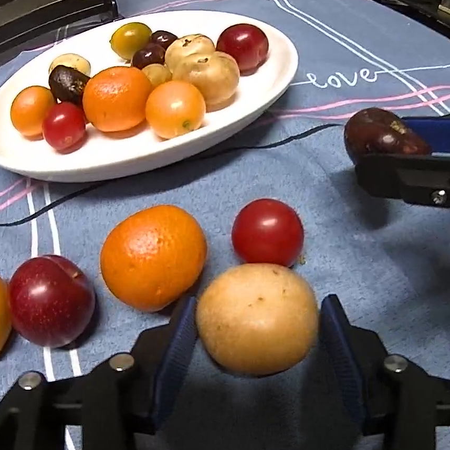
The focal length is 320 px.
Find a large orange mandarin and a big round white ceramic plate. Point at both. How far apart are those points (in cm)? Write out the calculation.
Large orange mandarin: at (154, 253), depth ≈ 10.7 cm
Big round white ceramic plate: at (25, 152), depth ≈ 17.5 cm
Difference in the image plane ≈ 13.5 cm
Depth difference = 17.5 − 10.7 = 6.8 cm
Distance = √(difference in the image plane² + depth difference²) = √(13.5² + 6.8²) = 15.1 cm
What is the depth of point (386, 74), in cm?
26.2
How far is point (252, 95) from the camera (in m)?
0.220
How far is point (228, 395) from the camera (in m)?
0.110
